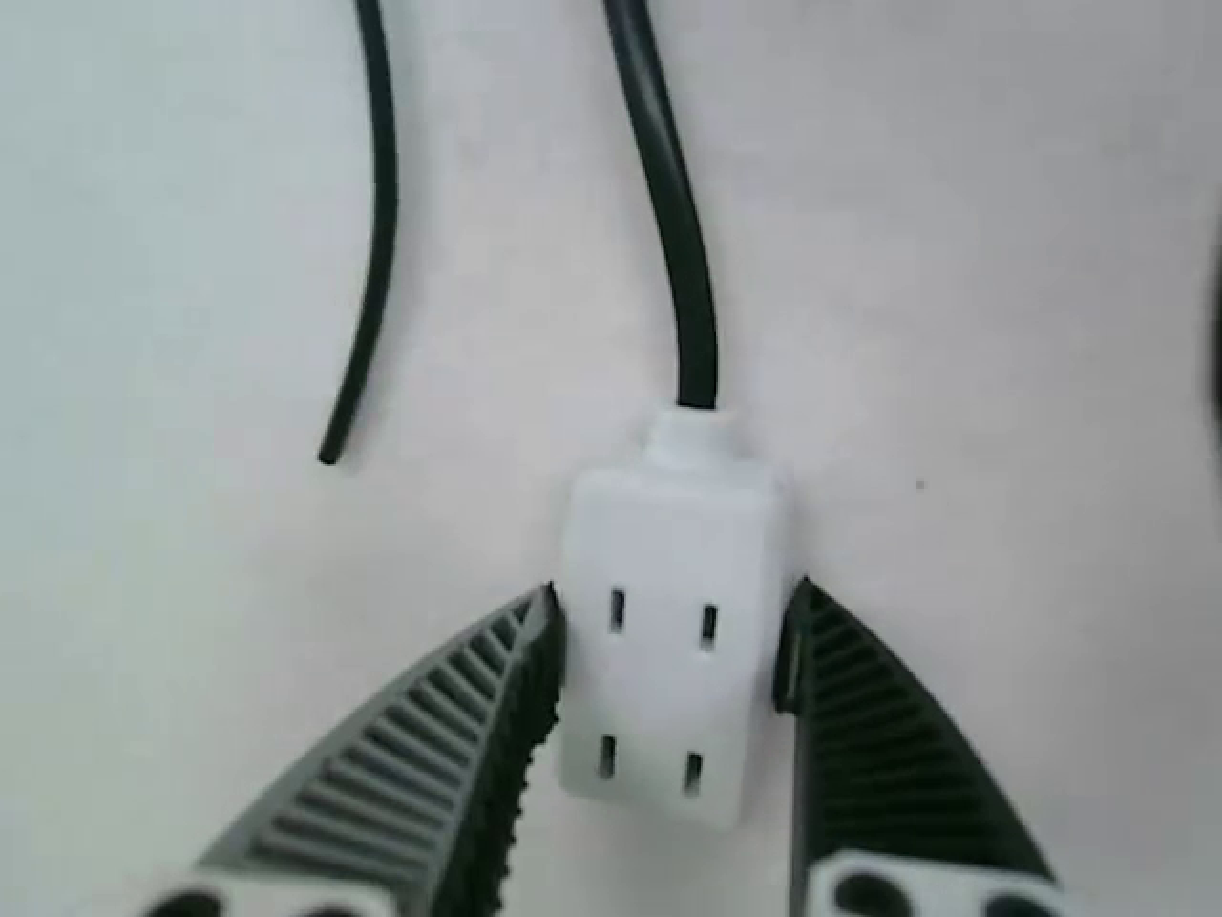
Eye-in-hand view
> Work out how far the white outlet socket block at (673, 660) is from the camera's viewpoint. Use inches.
about 4.3 inches
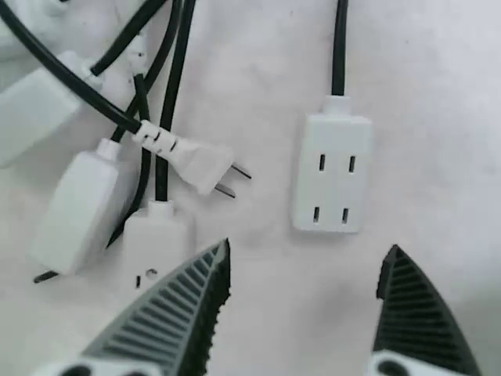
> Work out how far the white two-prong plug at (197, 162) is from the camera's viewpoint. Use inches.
about 5.8 inches
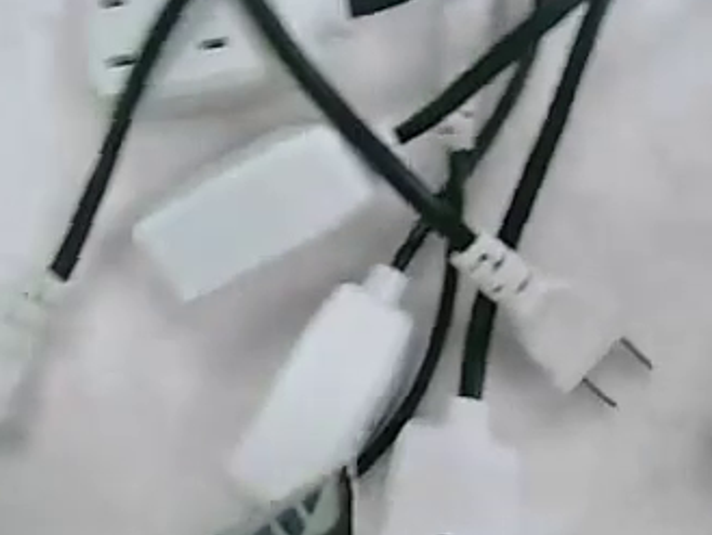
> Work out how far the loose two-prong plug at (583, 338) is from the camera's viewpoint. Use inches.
about 7.7 inches
